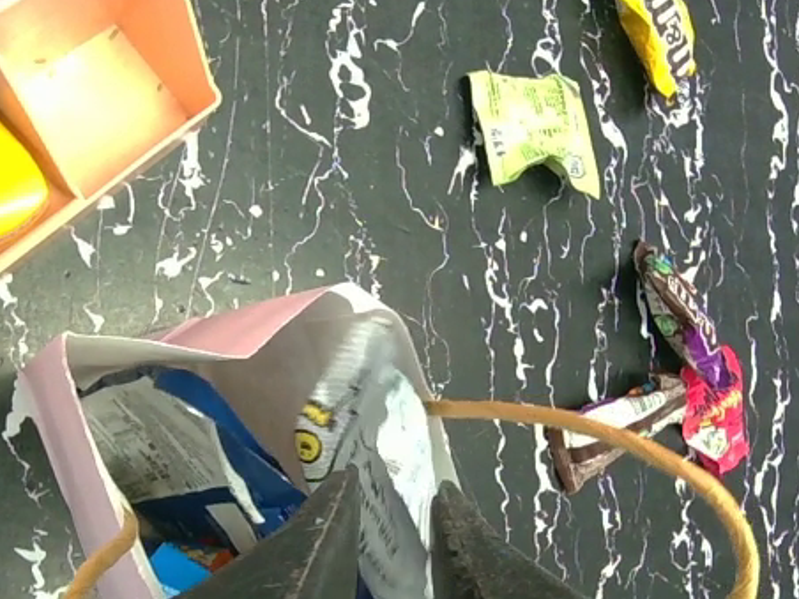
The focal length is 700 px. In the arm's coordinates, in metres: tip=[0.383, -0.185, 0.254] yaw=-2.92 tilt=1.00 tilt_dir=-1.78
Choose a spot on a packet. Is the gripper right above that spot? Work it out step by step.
Packet: pixel (532, 119)
Where the gripper would land: (271, 464)
Gap right in the image ≈ 0.232 m
Gap up in the image ≈ 0.202 m
Image right, in the arm's axes = (cos(yaw), sin(yaw)) = (cos(-2.92), sin(-2.92)) = (-0.976, -0.220)
Image up, in the arm's axes = (-sin(yaw), cos(yaw)) = (0.220, -0.976)
Move = gap right × image right + gap up × image up = 0.232 × (-0.976, -0.220) + 0.202 × (0.220, -0.976) = (-0.182, -0.248) m
Goal = tip + move = (0.383, -0.185) + (-0.182, -0.248) = (0.201, -0.433) m
Distance to move = √((-0.182)² + (-0.248)²) = 0.308 m
Lined up (within 0.02 m)? 0.308 ≥ 0.02, so no
